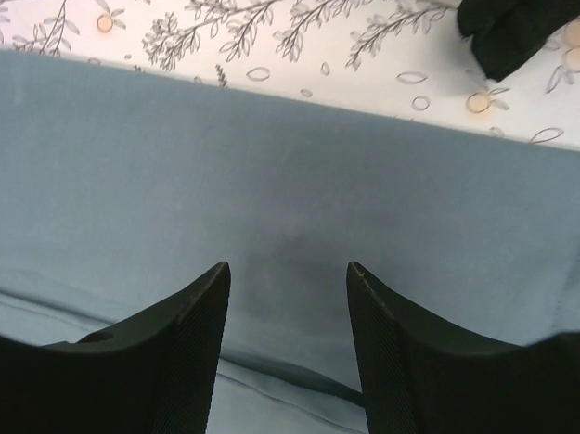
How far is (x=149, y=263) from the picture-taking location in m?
0.192

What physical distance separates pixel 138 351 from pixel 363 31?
0.148 meters

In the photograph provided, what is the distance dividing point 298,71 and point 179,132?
0.210 ft

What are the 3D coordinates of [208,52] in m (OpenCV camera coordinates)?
(-0.038, -0.076, 0.169)

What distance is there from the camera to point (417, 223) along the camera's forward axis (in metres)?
0.160

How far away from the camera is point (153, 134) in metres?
0.181

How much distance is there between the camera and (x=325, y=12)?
0.511 feet

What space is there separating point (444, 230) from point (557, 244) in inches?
1.77

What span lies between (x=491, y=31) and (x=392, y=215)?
0.078m

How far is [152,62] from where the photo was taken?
0.577ft

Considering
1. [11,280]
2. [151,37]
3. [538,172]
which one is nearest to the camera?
[538,172]

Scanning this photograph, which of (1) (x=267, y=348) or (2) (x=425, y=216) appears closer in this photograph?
(2) (x=425, y=216)

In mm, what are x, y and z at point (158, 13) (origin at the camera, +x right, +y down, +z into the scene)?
(-62, -96, 172)

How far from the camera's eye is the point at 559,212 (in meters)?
0.147

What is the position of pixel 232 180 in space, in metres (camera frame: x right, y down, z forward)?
(-0.028, -0.018, 0.176)

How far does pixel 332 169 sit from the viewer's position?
165mm

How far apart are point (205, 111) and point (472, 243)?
0.135m

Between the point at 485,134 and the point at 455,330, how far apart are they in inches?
4.00

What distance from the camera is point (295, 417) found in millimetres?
186

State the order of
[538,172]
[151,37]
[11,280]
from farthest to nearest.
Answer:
[11,280] > [151,37] > [538,172]

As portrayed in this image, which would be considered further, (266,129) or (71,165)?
(71,165)

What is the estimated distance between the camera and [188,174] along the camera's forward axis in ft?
0.591

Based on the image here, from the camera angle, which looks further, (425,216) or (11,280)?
(11,280)
